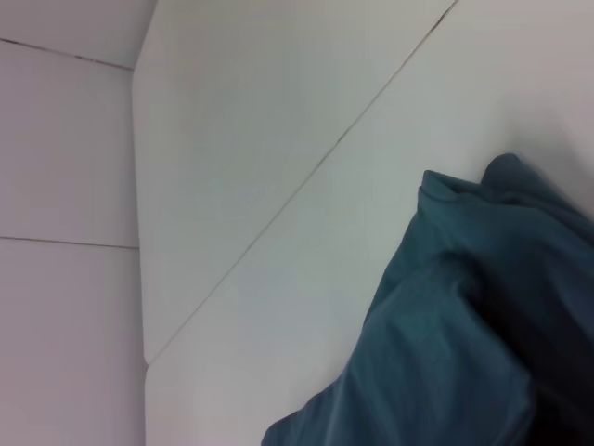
Question: hey which is further back, pixel (26, 75) or pixel (442, 152)
Answer: pixel (26, 75)

Question: What's the distance from my viewpoint to pixel (166, 222)? Measure in meters. Roughly is fine.
Answer: 0.84

Question: What's the depth of pixel (83, 423) in this frame? Measure in meters. Roughly is fine.
Answer: 0.84

Question: Pixel (131, 57) and pixel (426, 264): which one is nearer to the camera?
Answer: pixel (426, 264)

Question: How far does pixel (166, 222) sit from pixel (57, 86)? Measure in meters. Roughly is fine.
Answer: 0.41

Question: Guess how far pixel (57, 86) is from the lens. Measure in meters. Roughly is fine.
Answer: 1.05

